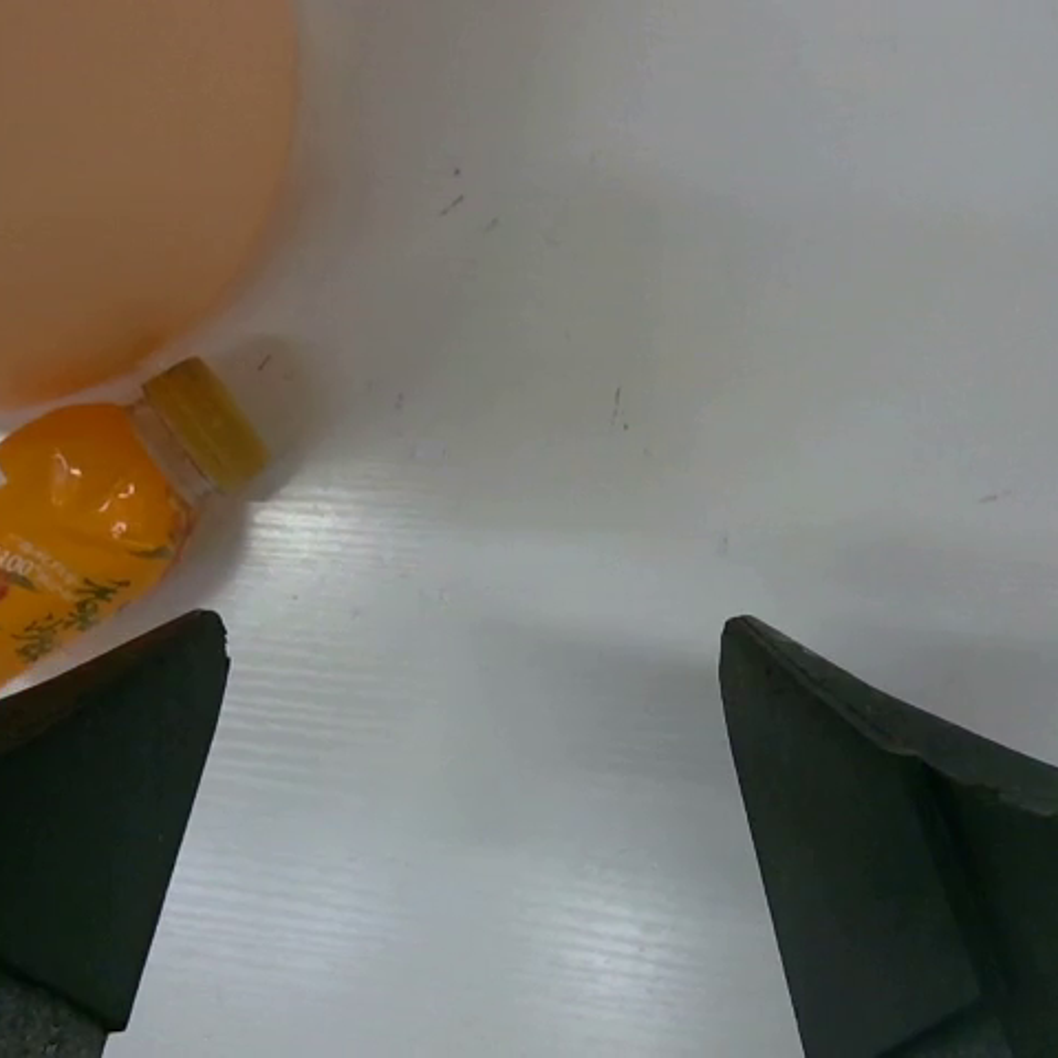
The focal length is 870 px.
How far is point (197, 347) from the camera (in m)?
0.282
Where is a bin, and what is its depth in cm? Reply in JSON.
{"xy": [20, 177], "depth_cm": 16.4}
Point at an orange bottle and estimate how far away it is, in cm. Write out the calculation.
Pixel: (9, 552)
Edge pixels: (13, 433), (111, 614)
Span in the image = √((111 − 13)² + (614 − 433)²) = 206 px
True span ≈ 5.5 cm
Depth = focal length × true span ÷ span in the image = 870 × 5.5 ÷ 206 = 23.2 cm
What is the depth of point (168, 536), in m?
0.244
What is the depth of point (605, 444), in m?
0.275
